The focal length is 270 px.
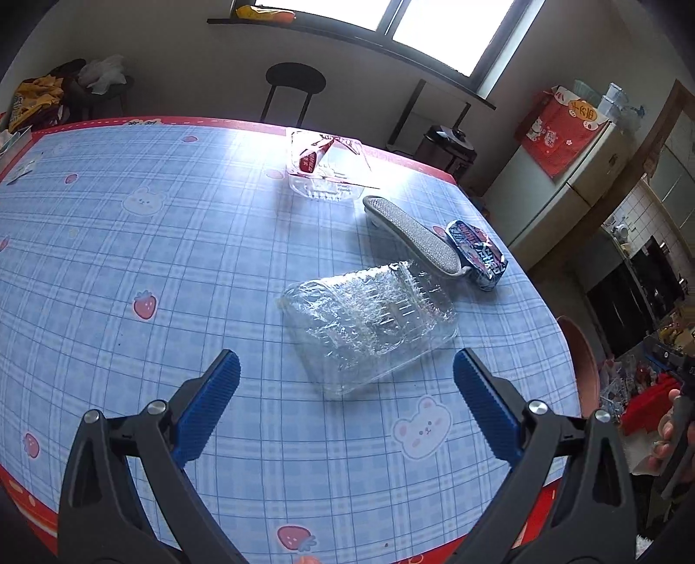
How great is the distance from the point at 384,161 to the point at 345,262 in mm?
297

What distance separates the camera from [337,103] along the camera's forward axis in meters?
1.110

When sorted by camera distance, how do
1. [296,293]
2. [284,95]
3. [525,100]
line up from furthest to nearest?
[525,100] > [284,95] > [296,293]

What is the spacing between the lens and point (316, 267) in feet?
0.932

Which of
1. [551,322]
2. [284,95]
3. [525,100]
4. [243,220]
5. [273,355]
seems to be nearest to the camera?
[273,355]

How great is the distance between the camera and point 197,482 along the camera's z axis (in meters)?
0.128

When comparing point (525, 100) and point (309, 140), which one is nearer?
point (309, 140)

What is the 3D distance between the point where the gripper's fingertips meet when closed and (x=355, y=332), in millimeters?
95

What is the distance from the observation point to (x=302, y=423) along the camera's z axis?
0.187 meters

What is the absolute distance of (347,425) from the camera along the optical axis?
0.197 meters

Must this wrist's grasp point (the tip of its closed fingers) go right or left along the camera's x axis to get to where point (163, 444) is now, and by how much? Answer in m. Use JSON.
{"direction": "left", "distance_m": 0.048}

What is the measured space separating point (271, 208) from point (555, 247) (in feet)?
6.708

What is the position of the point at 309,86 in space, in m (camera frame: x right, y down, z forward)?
(-0.151, -0.749, 0.839)

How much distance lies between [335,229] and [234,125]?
316 millimetres

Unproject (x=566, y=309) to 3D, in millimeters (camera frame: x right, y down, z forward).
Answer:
(2145, 302, 1962)

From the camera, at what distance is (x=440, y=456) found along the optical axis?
0.655ft

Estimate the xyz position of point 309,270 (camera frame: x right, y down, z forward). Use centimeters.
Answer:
(-4.0, -0.9, 27.9)

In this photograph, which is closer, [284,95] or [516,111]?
[284,95]

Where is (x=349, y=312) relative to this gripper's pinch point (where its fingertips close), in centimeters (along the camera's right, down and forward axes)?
(0.1, -0.5, 10.3)

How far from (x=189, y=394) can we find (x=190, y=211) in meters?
0.263

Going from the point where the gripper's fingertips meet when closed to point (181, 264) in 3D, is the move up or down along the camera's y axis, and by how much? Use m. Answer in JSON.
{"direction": "up", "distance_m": 0.049}

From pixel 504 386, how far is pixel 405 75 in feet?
4.669

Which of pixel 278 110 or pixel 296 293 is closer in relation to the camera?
pixel 296 293

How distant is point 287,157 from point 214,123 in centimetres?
23.9

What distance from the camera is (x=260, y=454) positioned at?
161 millimetres

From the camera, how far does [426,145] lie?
3.703 ft

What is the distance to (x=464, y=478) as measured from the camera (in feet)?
0.621
